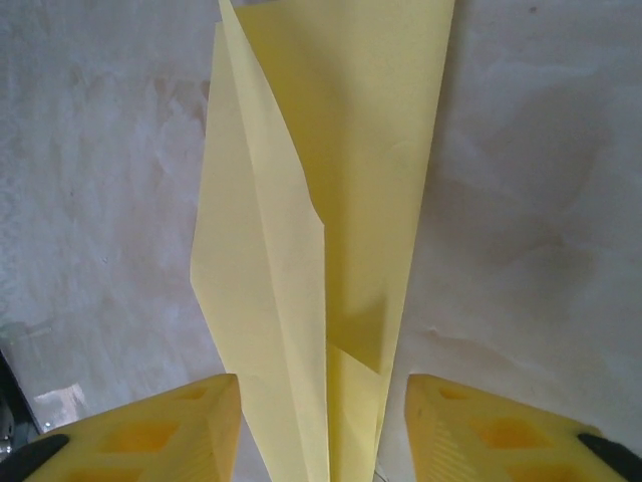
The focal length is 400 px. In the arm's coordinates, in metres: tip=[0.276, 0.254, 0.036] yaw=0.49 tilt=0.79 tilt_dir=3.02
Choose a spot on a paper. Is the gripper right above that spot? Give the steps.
Paper: at (344, 69)
Going straight down, the gripper lands at: (378, 367)
Gap right in the image ~ -0.008 m
Gap up in the image ~ 0.085 m
Image right, in the arm's axes = (cos(yaw), sin(yaw)) = (cos(0.49), sin(0.49)) = (0.882, 0.471)
Image up, in the arm's axes = (-sin(yaw), cos(yaw)) = (-0.471, 0.882)
Move = gap right * image right + gap up * image up = -0.008 * (0.882, 0.471) + 0.085 * (-0.471, 0.882) = (-0.047, 0.071) m
New position = tip + move = (0.276, 0.254) + (-0.047, 0.071) = (0.229, 0.325) m
Distance to move = sqrt((-0.047)**2 + 0.071**2) = 0.085 m
Lined up (within 0.02 m)? 0.085 >= 0.02, so no
